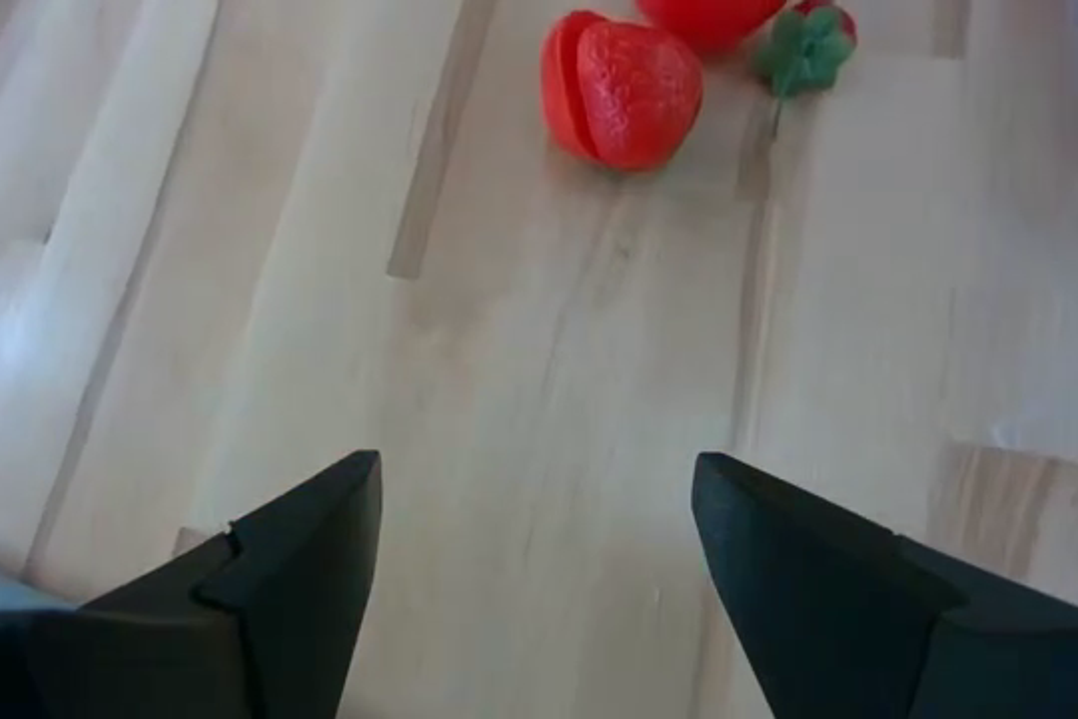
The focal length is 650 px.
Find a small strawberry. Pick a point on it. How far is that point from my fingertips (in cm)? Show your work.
Where the fingertips would meet: pixel (540, 479), depth ≈ 11.0 cm
Small strawberry: pixel (619, 68), depth ≈ 18.6 cm
Forward = object depth − fingertip depth = 18.6 − 11.0 = 7.6 cm
Right of the fingertips ≈ 3.0 cm
Down from the fingertips ≈ -10.5 cm
Straight-line distance = √(forward² + right² + down²) = √(7.6² + 3.0² + (-10.5)²) = 13.3 cm
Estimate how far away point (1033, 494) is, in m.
0.18
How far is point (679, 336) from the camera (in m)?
0.20
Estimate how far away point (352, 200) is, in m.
0.23
